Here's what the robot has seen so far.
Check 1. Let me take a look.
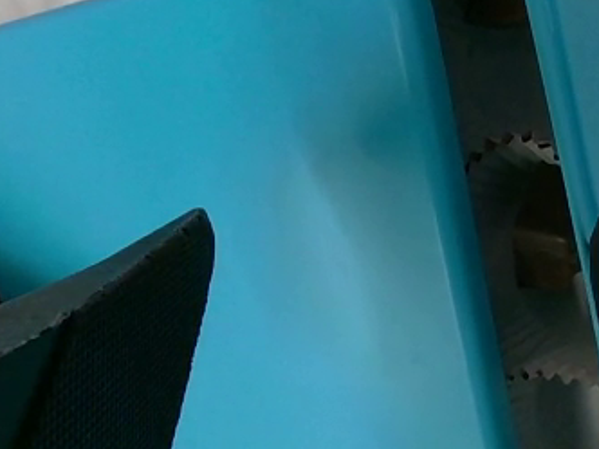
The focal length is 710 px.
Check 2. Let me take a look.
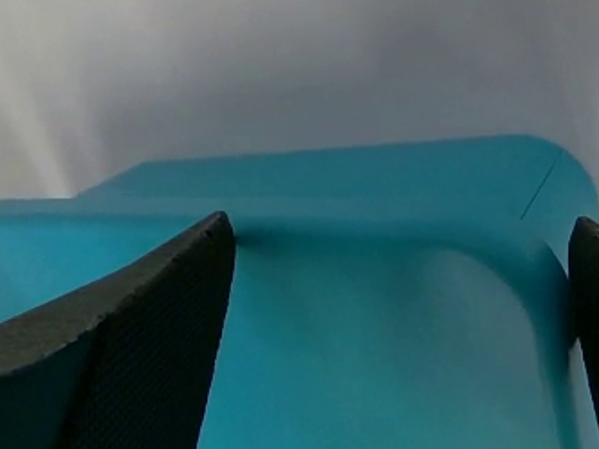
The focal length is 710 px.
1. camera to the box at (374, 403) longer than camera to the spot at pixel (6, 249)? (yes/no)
no
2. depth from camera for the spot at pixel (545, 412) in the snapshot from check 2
It's roughly 0.146 meters from the lens.
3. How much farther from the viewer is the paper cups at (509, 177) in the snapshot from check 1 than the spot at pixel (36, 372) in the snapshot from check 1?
The paper cups at (509, 177) in the snapshot from check 1 sits 0.100 meters further back.
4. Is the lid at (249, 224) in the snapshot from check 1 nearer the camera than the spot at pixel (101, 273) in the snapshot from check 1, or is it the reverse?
the spot at pixel (101, 273) in the snapshot from check 1
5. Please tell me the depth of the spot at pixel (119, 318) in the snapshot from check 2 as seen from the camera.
Roughly 0.099 meters from the viewpoint.
